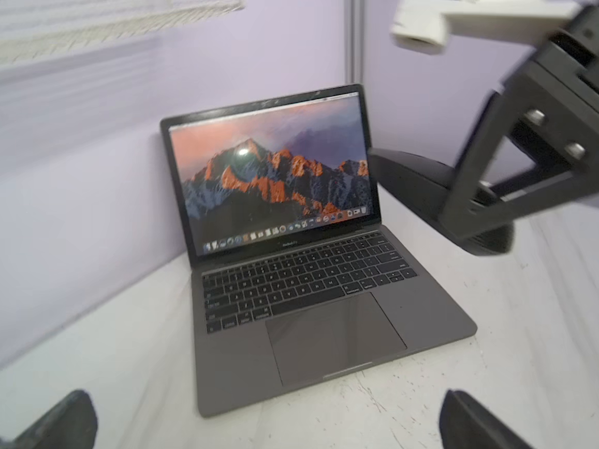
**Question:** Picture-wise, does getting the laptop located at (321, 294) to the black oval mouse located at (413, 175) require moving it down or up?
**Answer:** up

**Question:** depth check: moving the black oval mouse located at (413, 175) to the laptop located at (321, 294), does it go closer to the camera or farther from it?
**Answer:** farther

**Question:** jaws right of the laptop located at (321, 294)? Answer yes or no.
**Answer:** no

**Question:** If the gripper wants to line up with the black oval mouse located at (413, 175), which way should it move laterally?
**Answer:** right

